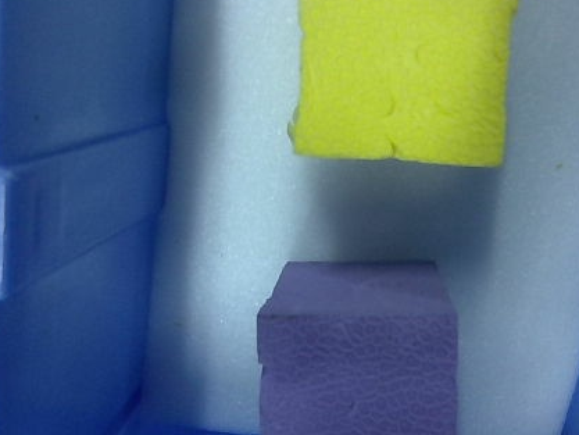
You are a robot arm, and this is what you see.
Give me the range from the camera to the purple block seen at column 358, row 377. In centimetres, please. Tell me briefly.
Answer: Depth: 18.3 cm.
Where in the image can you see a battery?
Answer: I can't see the battery here.
